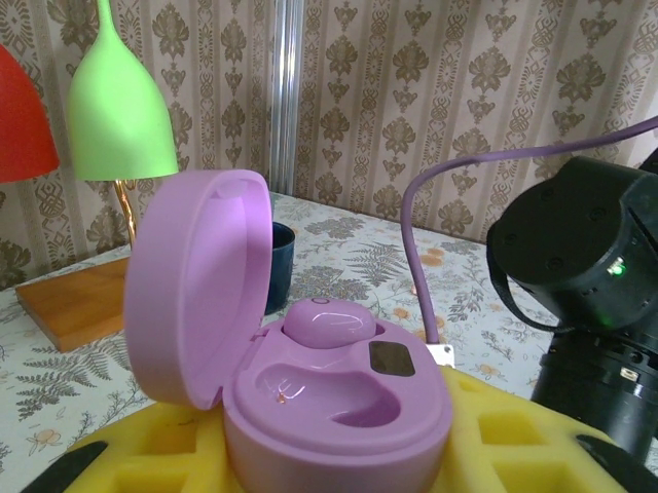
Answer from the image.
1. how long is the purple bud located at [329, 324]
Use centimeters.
2.1 cm
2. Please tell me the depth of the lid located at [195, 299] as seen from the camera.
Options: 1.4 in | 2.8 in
2.8 in
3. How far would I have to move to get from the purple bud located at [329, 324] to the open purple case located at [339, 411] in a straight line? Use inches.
0.8 in
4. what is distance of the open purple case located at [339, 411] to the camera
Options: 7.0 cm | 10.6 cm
7.0 cm
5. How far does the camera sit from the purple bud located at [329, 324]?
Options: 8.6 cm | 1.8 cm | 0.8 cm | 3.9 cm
8.6 cm
